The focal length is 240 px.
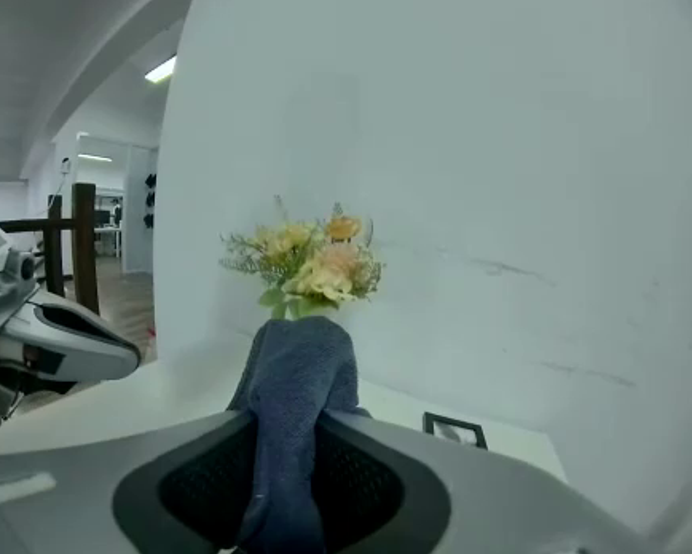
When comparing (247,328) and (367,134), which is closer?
(367,134)

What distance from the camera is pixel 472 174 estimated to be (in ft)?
1.37

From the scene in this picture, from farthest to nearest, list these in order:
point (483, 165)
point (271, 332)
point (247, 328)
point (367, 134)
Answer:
point (247, 328) → point (367, 134) → point (483, 165) → point (271, 332)

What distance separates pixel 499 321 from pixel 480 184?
0.803ft

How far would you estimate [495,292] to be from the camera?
427 millimetres

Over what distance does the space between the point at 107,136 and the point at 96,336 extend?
4.67 metres

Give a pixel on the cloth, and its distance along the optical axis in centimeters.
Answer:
(295,372), 9.8 centimeters

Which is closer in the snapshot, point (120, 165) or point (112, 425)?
point (112, 425)

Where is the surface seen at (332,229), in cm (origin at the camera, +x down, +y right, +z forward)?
(-6.1, -1.6, 30.9)

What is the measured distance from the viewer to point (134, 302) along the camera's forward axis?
210.3cm

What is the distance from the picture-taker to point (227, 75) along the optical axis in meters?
0.53

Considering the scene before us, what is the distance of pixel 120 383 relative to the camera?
277mm

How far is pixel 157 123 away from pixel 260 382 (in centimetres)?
480.7

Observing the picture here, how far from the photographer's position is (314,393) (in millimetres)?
95

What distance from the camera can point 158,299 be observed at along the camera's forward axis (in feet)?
2.29

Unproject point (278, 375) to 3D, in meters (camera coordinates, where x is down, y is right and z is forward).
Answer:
(0.043, -0.028, 0.096)

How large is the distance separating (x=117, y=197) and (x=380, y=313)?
16.658ft

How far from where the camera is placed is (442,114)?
0.42 metres
